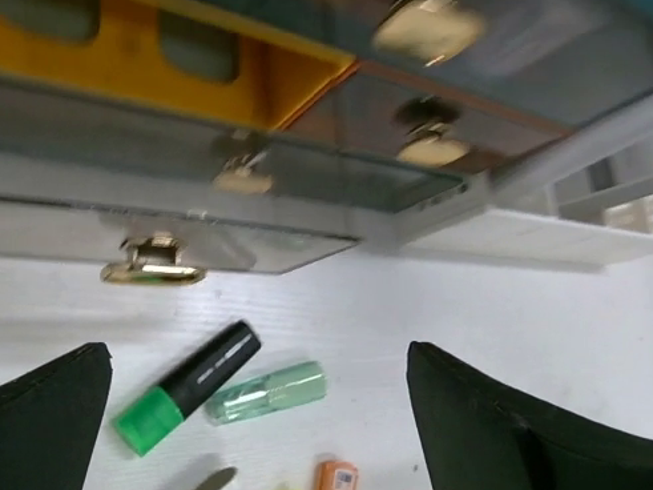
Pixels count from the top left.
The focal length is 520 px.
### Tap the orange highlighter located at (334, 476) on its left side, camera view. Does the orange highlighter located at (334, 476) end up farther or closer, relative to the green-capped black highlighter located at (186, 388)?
farther

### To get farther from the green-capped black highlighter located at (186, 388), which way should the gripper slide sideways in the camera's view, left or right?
right

